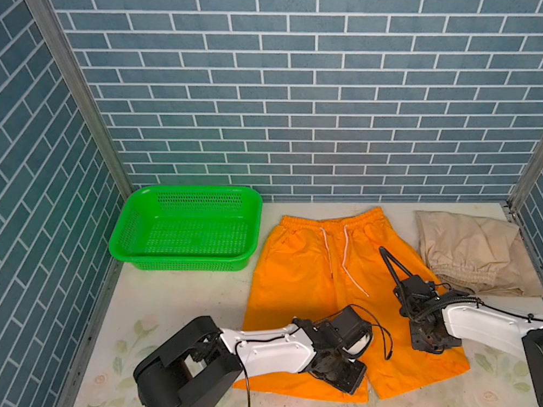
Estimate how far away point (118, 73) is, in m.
0.97
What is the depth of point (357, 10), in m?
0.85
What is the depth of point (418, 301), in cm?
76.7
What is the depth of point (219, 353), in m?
0.51
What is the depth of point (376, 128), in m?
1.08
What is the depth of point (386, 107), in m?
1.03
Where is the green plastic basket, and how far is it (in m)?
(166, 228), 1.182 m
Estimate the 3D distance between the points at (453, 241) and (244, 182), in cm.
63.4
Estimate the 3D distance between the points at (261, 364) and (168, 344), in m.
0.13
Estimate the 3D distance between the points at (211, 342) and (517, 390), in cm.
71.7
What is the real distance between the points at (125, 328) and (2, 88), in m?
0.57
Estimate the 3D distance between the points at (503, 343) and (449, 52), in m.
0.68
